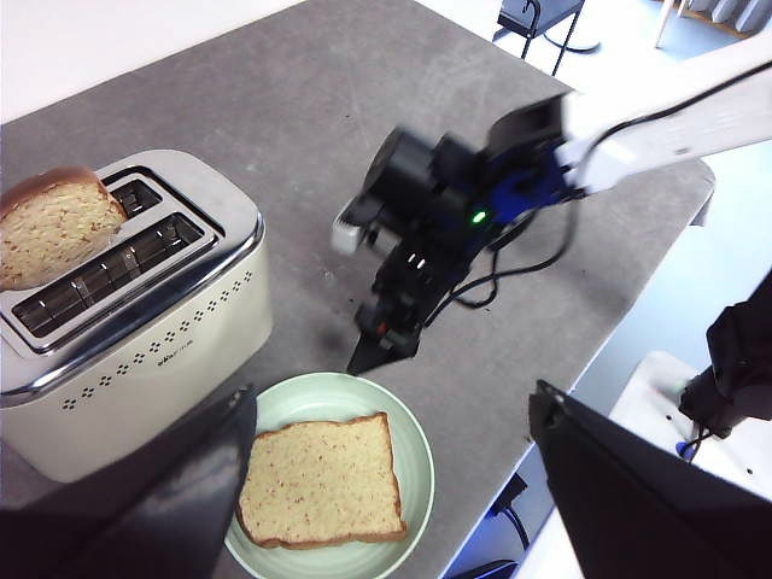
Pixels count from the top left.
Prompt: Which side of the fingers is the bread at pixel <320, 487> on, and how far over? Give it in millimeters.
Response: left by 67

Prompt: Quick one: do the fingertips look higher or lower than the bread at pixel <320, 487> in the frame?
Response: higher

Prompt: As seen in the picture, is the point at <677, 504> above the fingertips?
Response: no

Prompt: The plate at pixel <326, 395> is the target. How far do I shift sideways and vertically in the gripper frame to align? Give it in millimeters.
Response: left by 70, down by 222

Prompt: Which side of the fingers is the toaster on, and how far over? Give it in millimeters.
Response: left by 192

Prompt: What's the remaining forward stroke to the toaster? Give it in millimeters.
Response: 226

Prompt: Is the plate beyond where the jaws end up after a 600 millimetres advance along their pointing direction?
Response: no

